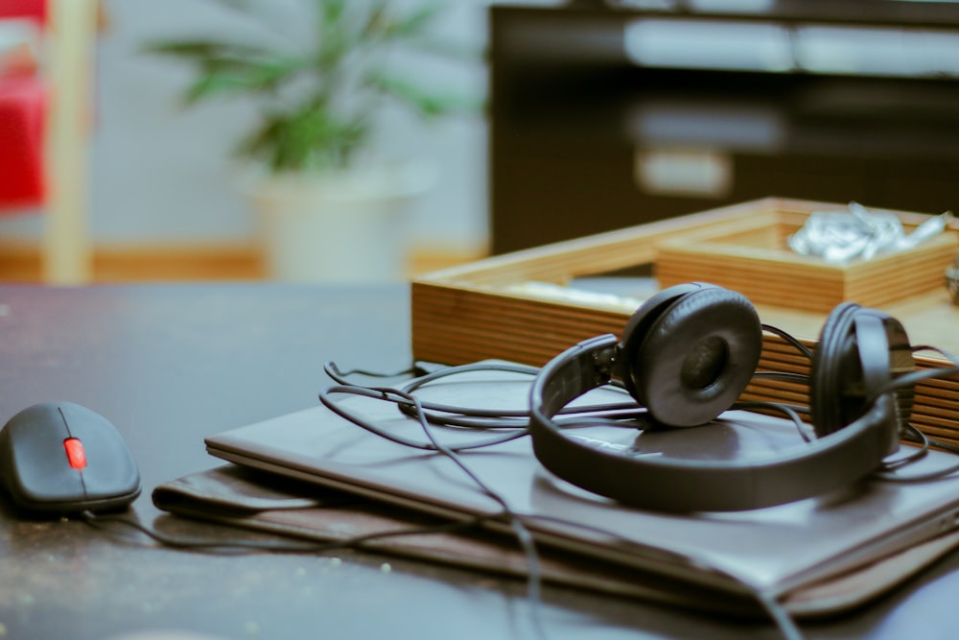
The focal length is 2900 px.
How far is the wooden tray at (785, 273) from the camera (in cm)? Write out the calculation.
Edge pixels: (660, 245), (945, 277)
True size ≈ 16.9 cm
Size in the image = √((945 - 660)² + (277 - 245)²) = 287 px
Depth = focal length × true size / size in the image = 2900 × 16.9 / 287 = 170.8 cm
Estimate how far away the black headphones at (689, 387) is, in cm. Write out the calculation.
Edge pixels: (528, 392), (914, 392)
True size ≈ 18.3 cm
Size in the image = 914 - 528 = 386 px
Depth = focal length × true size / size in the image = 2900 × 18.3 / 386 = 137.5 cm
